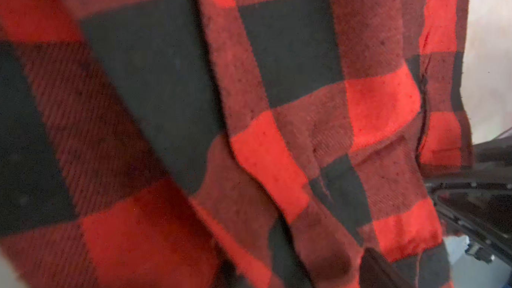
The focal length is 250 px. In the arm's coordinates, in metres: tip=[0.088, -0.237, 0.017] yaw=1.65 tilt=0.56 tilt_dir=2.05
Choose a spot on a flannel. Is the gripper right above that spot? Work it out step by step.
Flannel: at (181, 70)
Where the gripper would land: (237, 247)
Gap right in the picture ≈ -0.018 m
Gap up in the picture ≈ 0.068 m
Picture right, in the arm's axes = (cos(yaw), sin(yaw)) = (cos(1.65), sin(1.65)) = (-0.079, 0.997)
Picture up, in the arm's axes = (-sin(yaw), cos(yaw)) = (-0.997, -0.079)
Move = gap right × picture right + gap up × picture up = -0.018 × (-0.079, 0.997) + 0.068 × (-0.997, -0.079) = (-0.066, -0.023) m
Goal = tip + move = (0.088, -0.237) + (-0.066, -0.023) = (0.022, -0.260) m
Distance to move = √((-0.066)² + (-0.023)²) = 0.070 m
Lined up (within 0.02 m)? 0.070 ≥ 0.02, so no
